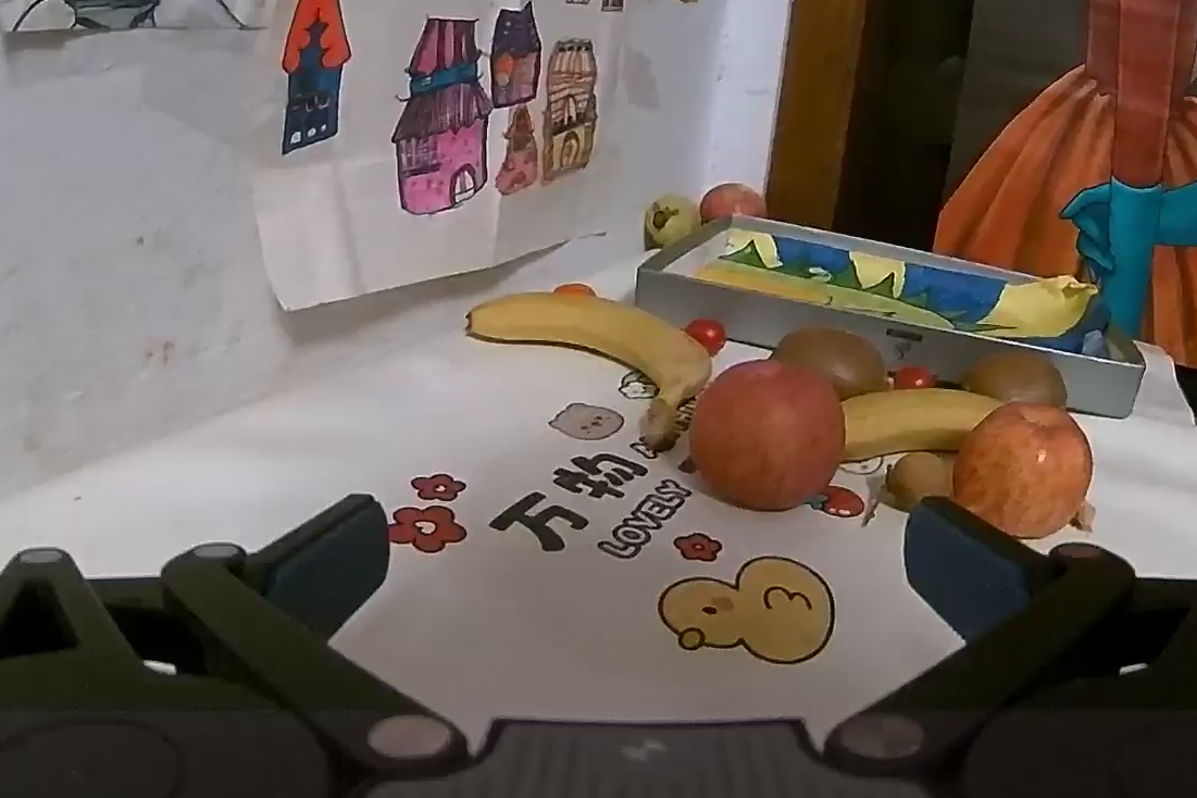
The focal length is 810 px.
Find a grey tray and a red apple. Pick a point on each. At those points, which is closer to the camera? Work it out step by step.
Grey tray: pixel (1101, 385), depth ≈ 46.1 cm
Red apple: pixel (769, 424), depth ≈ 32.9 cm
Depths: 32.9 < 46.1
Closer to the camera: red apple
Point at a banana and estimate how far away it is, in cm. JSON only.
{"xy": [630, 335], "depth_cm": 47.0}
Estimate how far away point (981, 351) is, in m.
0.48
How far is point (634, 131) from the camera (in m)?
0.69
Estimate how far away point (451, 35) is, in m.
0.43
